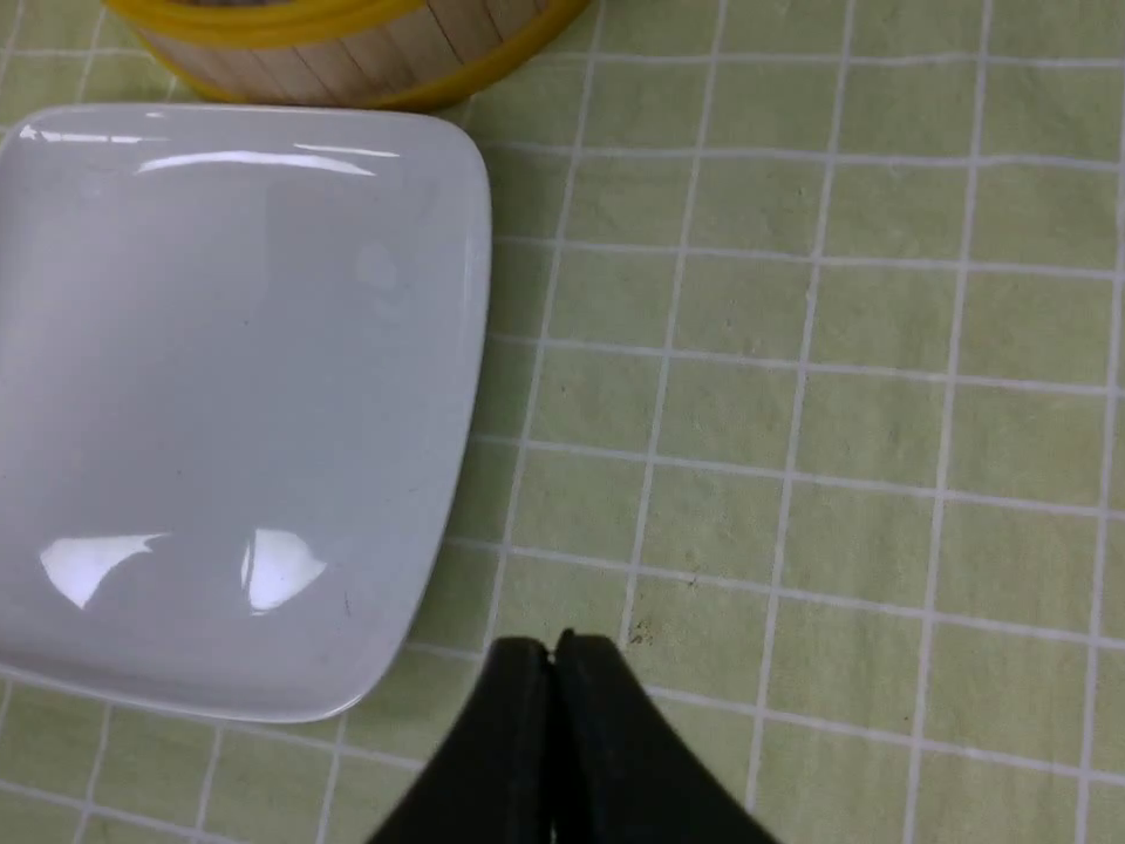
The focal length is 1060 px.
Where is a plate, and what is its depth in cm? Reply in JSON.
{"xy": [189, 388], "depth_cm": 42.8}
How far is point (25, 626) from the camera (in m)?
0.42
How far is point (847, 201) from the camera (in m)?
0.38
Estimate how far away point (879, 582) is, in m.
0.34
